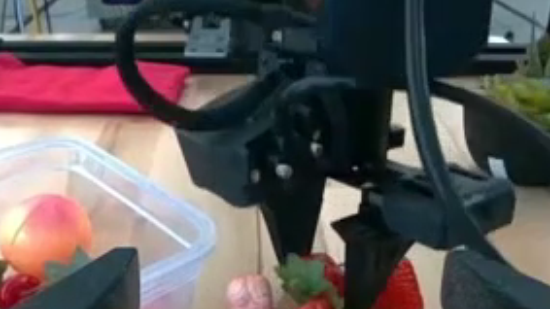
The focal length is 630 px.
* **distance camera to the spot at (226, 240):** 42.6 cm.
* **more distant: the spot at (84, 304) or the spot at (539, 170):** The spot at (539, 170).
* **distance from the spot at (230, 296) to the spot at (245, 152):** 11.0 cm.
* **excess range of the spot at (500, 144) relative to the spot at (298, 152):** 20.6 cm.
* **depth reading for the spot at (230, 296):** 34.9 cm.
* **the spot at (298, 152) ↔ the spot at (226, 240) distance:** 16.1 cm.
